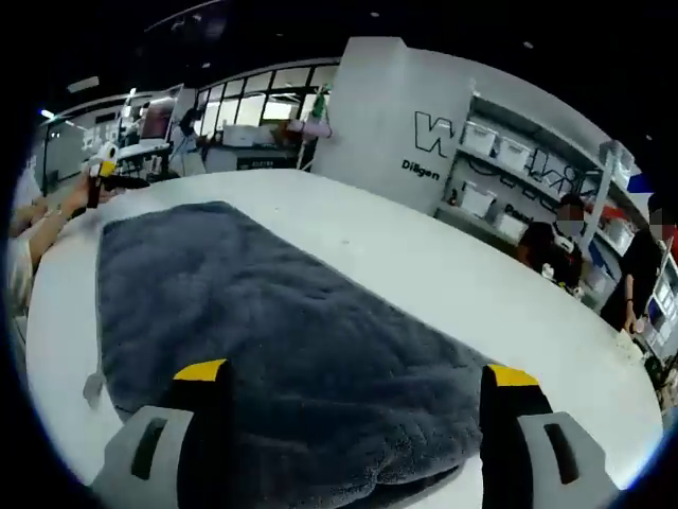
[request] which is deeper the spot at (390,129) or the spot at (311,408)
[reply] I'd go with the spot at (390,129).
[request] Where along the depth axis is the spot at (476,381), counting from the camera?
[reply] Roughly 0.198 metres.
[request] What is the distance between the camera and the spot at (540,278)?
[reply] Its depth is about 0.669 metres.
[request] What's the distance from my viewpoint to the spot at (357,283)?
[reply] Its depth is about 0.316 metres.
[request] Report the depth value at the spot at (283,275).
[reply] Its depth is about 0.284 metres.
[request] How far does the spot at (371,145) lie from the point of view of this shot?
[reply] Estimated at 2.435 metres.
